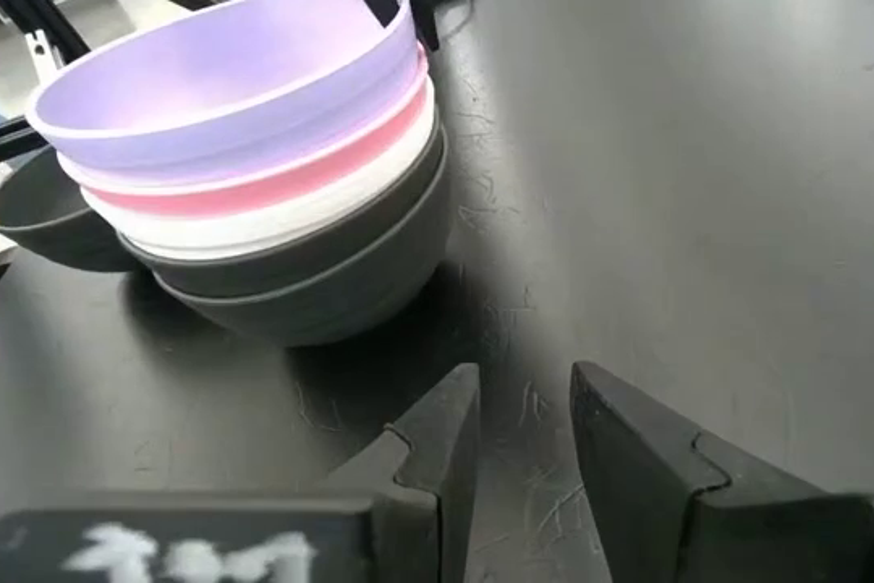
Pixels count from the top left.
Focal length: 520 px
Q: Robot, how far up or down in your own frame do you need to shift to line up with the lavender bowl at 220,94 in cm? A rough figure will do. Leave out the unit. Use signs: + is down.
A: -6
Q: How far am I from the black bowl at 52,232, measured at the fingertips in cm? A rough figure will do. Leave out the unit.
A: 31
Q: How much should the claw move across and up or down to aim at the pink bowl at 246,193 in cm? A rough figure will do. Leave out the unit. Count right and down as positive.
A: -8, -3
